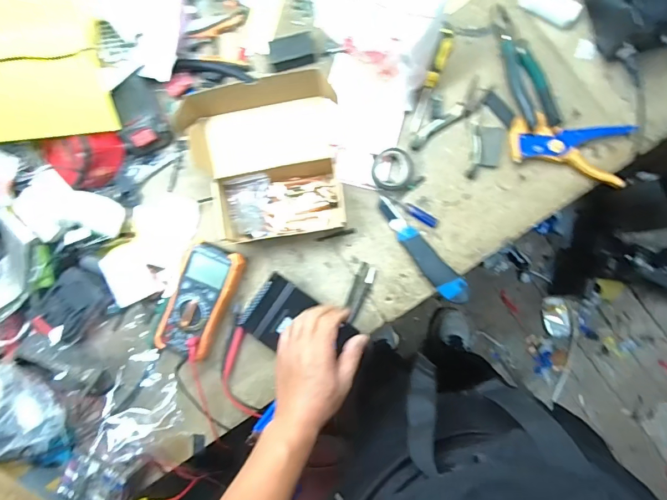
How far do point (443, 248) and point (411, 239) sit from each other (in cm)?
5.1

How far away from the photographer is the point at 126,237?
0.656 metres

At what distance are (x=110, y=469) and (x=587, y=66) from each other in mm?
923

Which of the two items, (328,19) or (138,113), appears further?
(138,113)

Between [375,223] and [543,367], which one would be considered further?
[543,367]

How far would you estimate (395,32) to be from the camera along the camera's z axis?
0.531 m

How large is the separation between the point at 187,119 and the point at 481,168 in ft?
1.399

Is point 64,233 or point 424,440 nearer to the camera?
point 424,440

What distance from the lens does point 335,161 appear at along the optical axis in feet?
2.122

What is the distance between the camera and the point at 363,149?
2.111 feet

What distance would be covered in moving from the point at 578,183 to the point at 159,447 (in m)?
0.758

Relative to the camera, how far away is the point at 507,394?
1.499 feet

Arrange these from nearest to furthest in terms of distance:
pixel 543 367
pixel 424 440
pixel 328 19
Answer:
pixel 424 440 → pixel 328 19 → pixel 543 367

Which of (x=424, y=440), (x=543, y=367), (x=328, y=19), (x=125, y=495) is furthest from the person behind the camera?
(x=543, y=367)

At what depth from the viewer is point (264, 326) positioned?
2.026 feet

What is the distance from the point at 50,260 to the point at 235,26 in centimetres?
47.4

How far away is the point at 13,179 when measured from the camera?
61.7cm

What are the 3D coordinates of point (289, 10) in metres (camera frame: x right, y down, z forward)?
(-0.071, -0.385, 0.663)

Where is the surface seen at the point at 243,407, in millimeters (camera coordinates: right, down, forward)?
(-140, 245, 642)

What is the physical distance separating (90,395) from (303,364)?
0.408 m

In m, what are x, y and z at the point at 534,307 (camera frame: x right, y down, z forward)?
(0.628, 0.181, 1.300)

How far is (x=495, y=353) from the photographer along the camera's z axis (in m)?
1.305

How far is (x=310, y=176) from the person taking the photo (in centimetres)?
63.7
